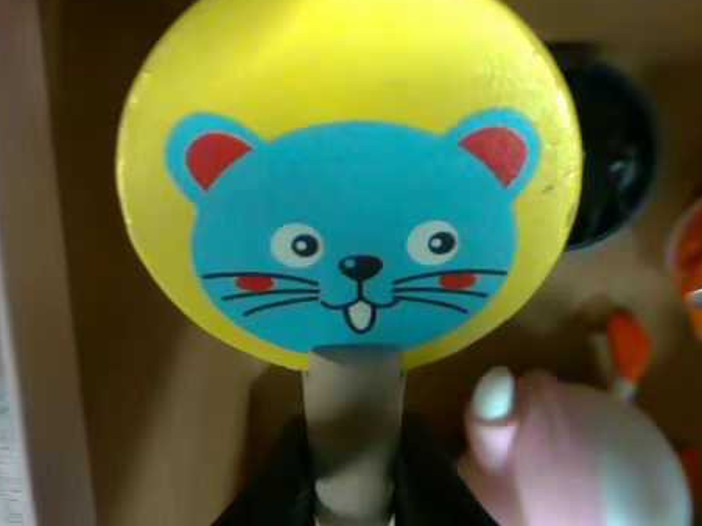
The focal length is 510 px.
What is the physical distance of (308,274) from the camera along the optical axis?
0.074 meters

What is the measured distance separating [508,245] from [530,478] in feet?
0.280

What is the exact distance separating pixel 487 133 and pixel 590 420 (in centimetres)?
10.0

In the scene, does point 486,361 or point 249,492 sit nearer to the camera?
point 249,492

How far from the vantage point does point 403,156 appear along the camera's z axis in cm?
6.6

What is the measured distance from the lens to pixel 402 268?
2.90 inches

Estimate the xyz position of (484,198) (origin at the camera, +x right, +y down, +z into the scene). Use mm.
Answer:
(18, -9, 69)

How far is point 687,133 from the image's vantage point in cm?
14.6

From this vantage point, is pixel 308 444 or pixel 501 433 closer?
pixel 308 444

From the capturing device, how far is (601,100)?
0.126m

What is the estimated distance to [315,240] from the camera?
71 mm

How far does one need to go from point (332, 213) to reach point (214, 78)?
0.89 inches

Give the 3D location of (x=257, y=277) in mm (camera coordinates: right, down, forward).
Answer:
(-14, 2, 75)

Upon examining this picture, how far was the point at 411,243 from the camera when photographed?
7.2 cm

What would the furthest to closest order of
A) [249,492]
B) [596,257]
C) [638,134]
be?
[596,257] → [638,134] → [249,492]

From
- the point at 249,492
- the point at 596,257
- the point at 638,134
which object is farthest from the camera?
the point at 596,257

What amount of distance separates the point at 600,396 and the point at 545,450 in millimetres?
24

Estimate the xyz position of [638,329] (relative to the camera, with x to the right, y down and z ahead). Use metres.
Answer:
(0.091, 0.021, 0.157)

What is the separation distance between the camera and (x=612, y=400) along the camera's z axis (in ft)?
0.458

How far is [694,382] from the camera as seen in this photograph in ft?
0.524

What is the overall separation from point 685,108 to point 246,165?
14.1 cm

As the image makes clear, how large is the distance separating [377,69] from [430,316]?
37mm

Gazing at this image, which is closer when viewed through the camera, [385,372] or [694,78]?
[385,372]
